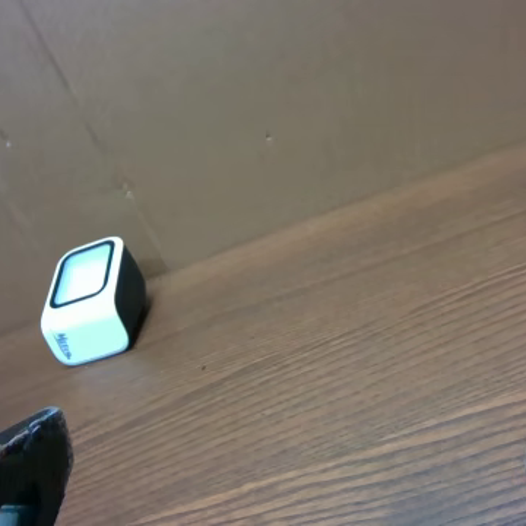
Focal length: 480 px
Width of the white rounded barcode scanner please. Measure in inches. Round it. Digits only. 5
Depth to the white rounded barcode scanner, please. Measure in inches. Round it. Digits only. 19
